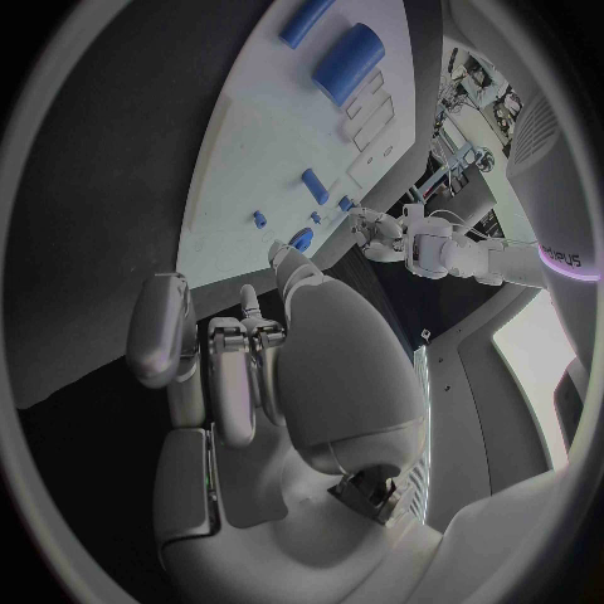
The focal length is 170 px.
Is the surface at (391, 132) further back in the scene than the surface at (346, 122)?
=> yes
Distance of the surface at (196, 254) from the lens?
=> approximately 18.9 cm
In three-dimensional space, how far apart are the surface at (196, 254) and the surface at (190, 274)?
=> approximately 3.5 cm
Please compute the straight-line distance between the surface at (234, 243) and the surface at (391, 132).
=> approximately 29.2 cm
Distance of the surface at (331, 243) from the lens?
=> approximately 53.9 cm
